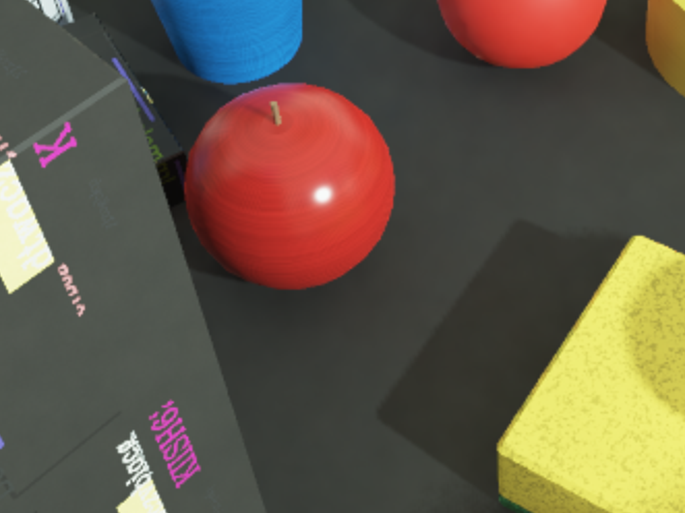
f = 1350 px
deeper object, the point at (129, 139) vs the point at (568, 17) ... point at (568, 17)
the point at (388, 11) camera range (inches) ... 24.7
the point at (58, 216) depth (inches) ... 9.2
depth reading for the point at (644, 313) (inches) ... 18.4
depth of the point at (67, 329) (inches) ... 10.0
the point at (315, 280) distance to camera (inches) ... 20.1
